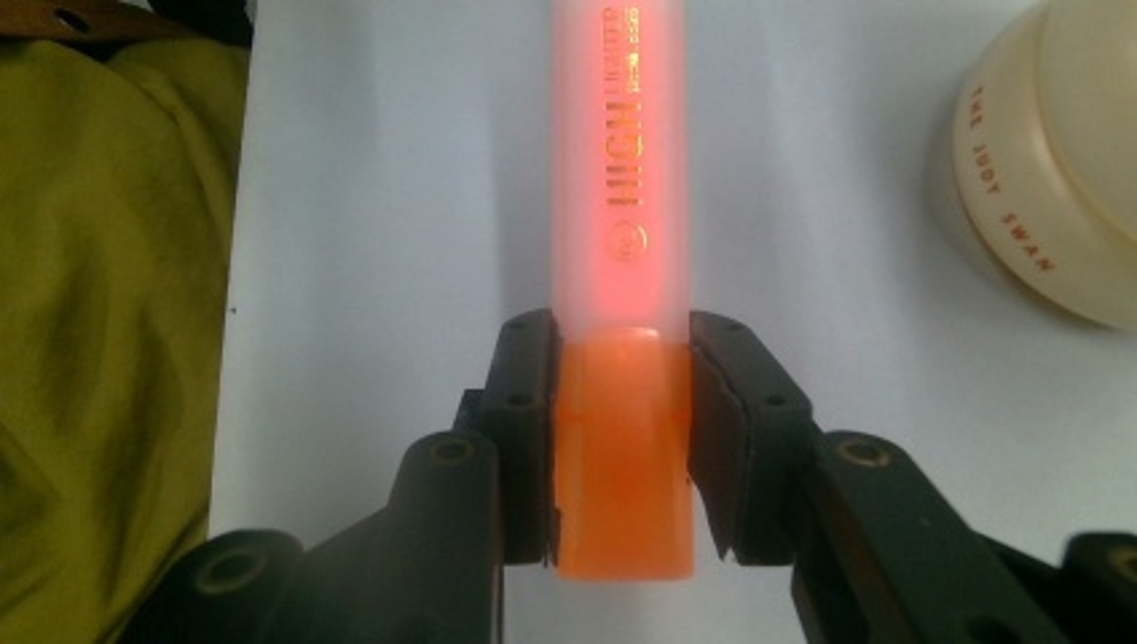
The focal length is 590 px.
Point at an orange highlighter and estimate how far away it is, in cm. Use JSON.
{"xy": [620, 409], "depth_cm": 8.1}
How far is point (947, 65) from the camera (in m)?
0.182
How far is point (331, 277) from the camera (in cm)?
16.7
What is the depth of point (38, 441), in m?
0.203
